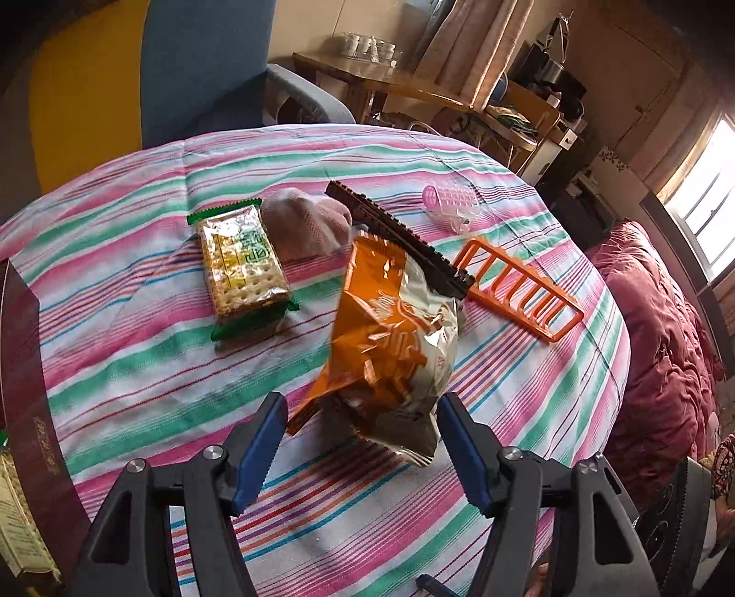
- Is the striped tablecloth @ (x=138, y=367) nearer to the camera than the pink hair roller @ (x=452, y=202), or the other way round?
- The striped tablecloth
- Not the pixel distance, the real one: how far is the spot at (x=517, y=322) from the dark brown toothed bar @ (x=391, y=230)?
- ~0.142 m
- The dark brown toothed bar @ (x=391, y=230) or the green cracker packet @ (x=242, y=266): which one is farther away from the camera?
- The dark brown toothed bar
- Which of the spot at (x=221, y=329) and the spot at (x=354, y=326) is at the greater distance from the camera?
- The spot at (x=221, y=329)
- What's the camera's distance to the spot at (x=413, y=163)?
- ~0.335 m
- Tell me how far into the scene the spot at (x=183, y=287) sits, measured from the camera.
- ~0.161 m
- farther from camera: the spot at (x=463, y=542) or the orange rack @ (x=518, y=284)?
- The orange rack @ (x=518, y=284)
